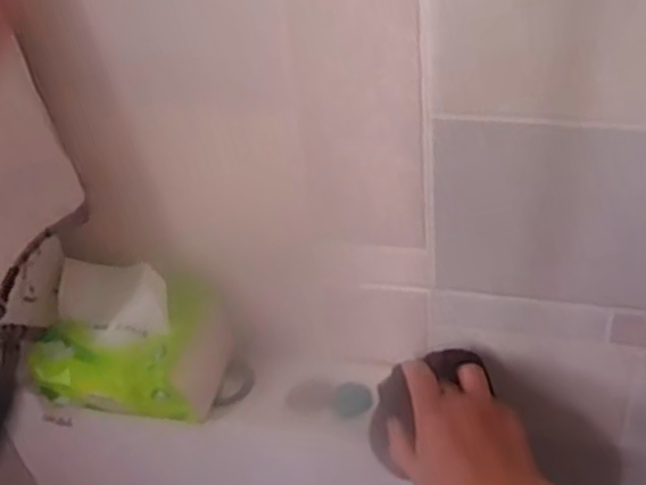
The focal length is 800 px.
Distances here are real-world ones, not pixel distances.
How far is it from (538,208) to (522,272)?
54 mm

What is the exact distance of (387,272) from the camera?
0.601 m

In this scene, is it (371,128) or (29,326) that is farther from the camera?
(29,326)

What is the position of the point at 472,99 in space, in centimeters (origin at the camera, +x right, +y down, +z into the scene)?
(9.6, -9.1, 50.6)

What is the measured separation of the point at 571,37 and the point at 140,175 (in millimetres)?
331

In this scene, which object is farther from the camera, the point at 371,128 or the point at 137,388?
the point at 137,388

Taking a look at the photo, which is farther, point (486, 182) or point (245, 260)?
point (245, 260)

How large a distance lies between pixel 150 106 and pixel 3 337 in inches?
8.65

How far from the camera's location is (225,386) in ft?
2.171

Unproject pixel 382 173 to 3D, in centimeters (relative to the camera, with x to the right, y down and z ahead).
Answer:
(4.2, -4.8, 56.0)

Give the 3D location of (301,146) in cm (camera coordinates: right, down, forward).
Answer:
(-1.4, -6.7, 55.5)

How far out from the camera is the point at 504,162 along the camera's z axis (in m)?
0.527

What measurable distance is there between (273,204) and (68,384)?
0.688 feet

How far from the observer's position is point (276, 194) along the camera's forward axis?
0.585m

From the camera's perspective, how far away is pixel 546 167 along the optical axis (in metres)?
0.523

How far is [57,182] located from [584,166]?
0.370m

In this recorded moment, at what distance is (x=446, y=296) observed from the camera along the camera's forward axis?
0.599 m

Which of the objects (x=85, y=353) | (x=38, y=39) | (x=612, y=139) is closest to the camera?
(x=612, y=139)

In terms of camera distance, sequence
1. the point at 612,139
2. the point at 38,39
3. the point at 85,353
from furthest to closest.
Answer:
1. the point at 85,353
2. the point at 38,39
3. the point at 612,139

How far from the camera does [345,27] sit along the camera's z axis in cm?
49.9

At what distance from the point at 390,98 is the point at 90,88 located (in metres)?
0.218

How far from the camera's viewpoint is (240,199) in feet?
1.968

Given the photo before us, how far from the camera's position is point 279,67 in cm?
52.2
